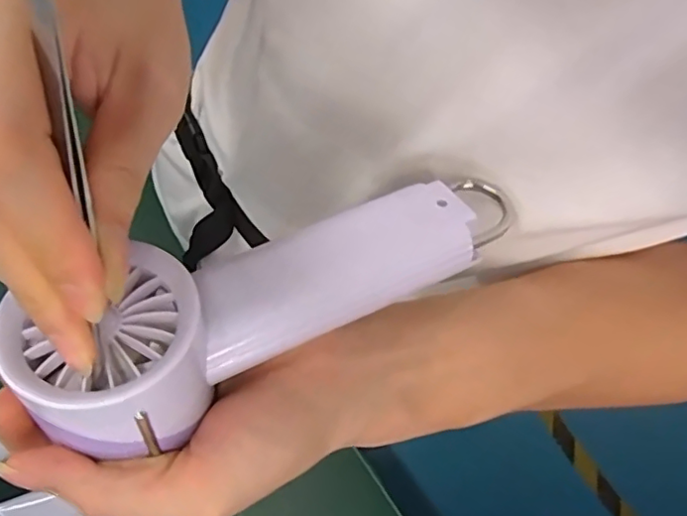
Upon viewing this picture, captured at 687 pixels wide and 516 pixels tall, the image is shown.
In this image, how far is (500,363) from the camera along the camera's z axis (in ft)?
0.852

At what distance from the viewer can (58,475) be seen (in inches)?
6.36

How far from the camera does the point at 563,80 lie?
207 mm

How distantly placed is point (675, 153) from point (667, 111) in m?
0.016

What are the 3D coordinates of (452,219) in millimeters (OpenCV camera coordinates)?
(39, -13, 232)

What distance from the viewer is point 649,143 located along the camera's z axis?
21.1 cm

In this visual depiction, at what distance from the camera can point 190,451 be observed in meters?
0.180

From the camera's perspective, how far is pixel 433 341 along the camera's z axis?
24.5 cm

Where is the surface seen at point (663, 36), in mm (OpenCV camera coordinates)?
(86, -60, 185)

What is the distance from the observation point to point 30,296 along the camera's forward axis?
140 mm

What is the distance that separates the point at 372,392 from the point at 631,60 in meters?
0.132

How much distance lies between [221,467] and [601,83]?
16.8 centimetres

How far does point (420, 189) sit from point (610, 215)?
0.068 meters

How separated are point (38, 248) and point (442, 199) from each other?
15.3cm

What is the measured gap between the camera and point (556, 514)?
137.4 cm

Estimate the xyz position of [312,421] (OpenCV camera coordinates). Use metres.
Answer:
(-0.011, 0.057, 0.200)

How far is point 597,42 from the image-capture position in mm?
194

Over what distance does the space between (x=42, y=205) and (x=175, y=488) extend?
0.314 ft
